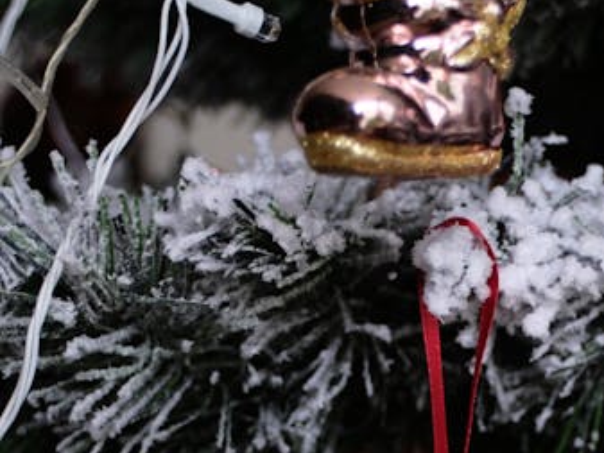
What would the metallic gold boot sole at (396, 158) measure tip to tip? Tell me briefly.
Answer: 4.5 cm end to end.
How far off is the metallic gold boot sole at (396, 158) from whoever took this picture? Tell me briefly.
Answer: It's about 40.9 cm away.
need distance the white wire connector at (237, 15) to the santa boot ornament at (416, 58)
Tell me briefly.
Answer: Looks like 5.7 cm.
